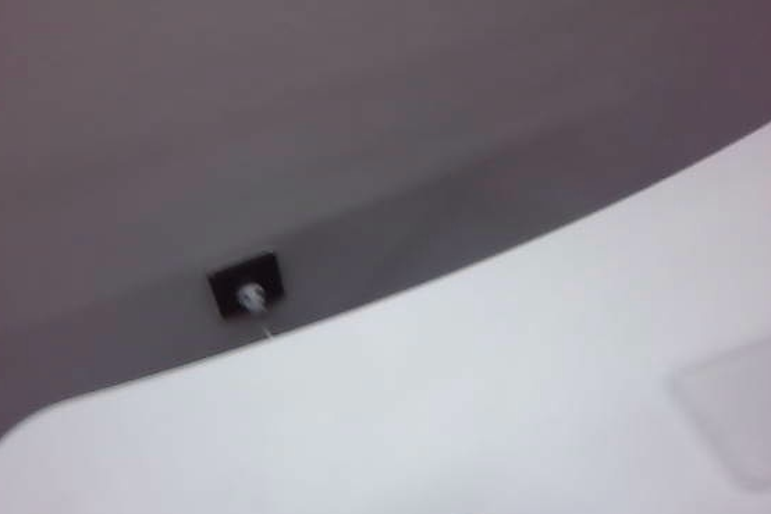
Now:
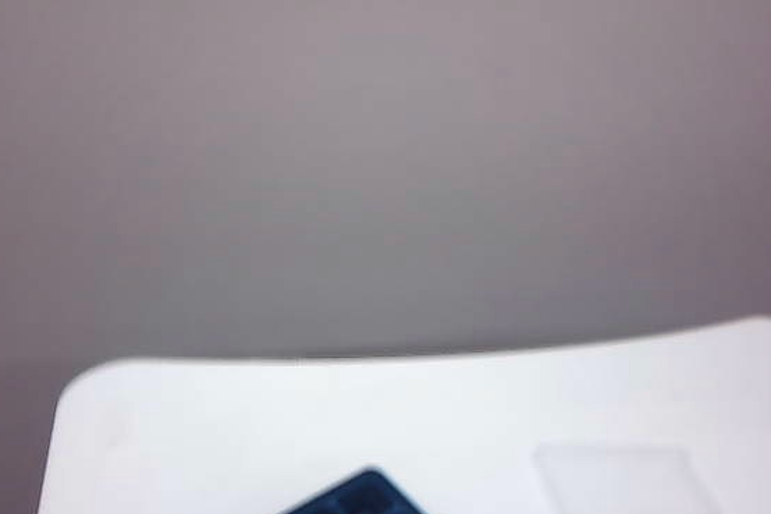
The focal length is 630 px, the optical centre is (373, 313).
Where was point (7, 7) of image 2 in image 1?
out of view
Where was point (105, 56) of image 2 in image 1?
out of view
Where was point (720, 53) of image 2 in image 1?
out of view
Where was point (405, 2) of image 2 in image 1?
out of view
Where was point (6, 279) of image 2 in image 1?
out of view
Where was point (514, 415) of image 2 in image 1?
[614, 326]
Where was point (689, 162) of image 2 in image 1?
out of view
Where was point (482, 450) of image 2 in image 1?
[595, 404]
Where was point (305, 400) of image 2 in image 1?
[320, 402]
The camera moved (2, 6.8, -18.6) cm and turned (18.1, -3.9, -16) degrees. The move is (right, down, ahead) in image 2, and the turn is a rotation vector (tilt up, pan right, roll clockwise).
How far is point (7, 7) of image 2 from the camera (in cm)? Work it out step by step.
Match in image 1: out of view, so can't triangulate
Depth ≈ 60.8 cm
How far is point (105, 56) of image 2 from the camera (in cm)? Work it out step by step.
Match in image 1: out of view, so can't triangulate
Depth ≈ 65.1 cm
